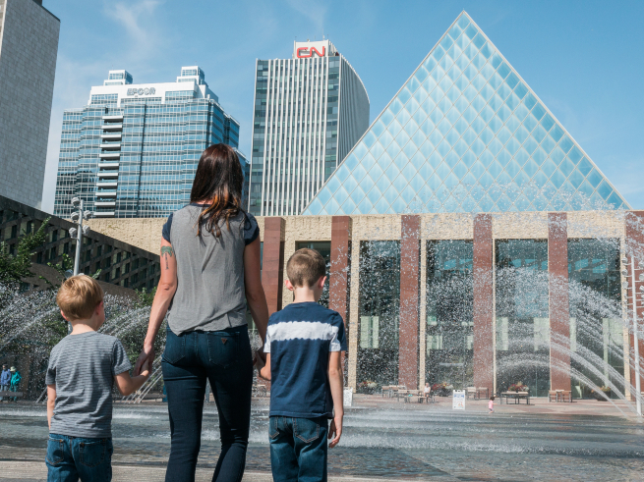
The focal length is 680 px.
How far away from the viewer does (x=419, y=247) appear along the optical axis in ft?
148

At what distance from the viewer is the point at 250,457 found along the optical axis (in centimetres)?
900

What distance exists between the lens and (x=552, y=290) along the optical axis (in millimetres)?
42726

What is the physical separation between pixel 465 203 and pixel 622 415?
29838 millimetres

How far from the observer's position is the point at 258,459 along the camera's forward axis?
8754mm

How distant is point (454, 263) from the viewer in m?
44.6

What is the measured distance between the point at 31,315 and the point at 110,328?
4618 mm

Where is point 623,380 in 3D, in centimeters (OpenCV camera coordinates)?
(1785, 826, 3999)

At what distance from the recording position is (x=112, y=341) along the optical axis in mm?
3483

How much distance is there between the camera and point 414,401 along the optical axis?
36636 millimetres

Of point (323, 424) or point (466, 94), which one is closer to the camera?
point (323, 424)

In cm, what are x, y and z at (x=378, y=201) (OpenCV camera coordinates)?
(456, -320, 5547)

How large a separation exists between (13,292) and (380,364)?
24.3 m

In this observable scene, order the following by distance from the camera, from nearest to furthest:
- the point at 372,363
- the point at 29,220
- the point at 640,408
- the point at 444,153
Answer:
the point at 640,408 → the point at 29,220 → the point at 372,363 → the point at 444,153

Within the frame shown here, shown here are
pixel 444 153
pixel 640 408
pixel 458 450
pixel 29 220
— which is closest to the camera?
pixel 458 450

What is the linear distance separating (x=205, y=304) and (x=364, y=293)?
140 feet

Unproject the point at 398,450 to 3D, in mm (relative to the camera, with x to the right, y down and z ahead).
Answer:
(1187, 3237, 10535)

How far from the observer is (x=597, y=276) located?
42.3 metres

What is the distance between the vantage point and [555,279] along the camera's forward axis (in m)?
42.7

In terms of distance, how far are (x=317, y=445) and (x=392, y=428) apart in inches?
524

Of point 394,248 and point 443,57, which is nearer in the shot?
point 394,248

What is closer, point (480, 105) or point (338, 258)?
point (338, 258)

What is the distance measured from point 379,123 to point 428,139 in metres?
4.46
